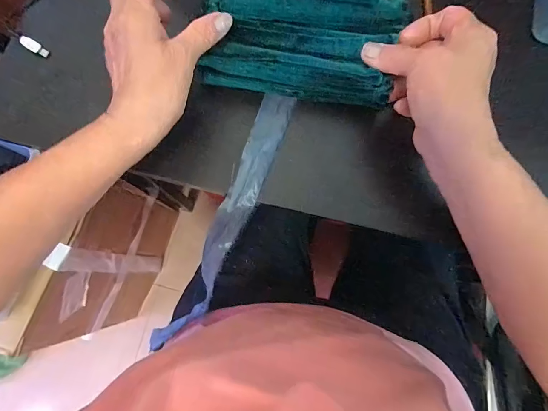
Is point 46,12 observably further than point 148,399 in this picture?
Yes

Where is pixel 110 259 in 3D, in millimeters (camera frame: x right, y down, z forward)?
(-364, 119, 725)

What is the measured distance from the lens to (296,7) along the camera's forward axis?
289mm

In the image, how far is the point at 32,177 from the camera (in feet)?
0.768

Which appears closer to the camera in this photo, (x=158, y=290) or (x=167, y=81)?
(x=167, y=81)

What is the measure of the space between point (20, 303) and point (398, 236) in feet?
1.990

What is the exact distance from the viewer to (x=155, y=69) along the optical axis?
0.243 meters

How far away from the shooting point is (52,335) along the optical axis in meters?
0.615

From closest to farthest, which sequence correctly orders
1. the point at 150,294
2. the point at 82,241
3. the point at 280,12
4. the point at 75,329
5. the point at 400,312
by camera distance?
the point at 280,12
the point at 400,312
the point at 82,241
the point at 75,329
the point at 150,294

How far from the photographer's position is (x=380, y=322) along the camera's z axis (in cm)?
52.4

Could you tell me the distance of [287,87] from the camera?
1.042 ft

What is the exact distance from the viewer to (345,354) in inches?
11.74

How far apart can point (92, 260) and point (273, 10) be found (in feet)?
1.951

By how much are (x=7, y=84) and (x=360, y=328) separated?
451 mm

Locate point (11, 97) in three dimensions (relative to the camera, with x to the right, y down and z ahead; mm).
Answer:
(-268, -110, 322)

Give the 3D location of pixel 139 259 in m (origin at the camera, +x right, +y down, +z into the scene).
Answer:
(-0.352, 0.139, 0.855)

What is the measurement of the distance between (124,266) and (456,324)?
70.0 centimetres

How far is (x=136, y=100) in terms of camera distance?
9.75 inches

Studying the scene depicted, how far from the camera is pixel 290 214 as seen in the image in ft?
1.669

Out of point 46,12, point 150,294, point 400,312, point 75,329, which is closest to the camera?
point 46,12

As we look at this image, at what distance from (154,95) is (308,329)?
255mm

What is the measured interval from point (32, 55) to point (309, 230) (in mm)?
422

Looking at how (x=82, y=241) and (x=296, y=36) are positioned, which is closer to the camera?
(x=296, y=36)
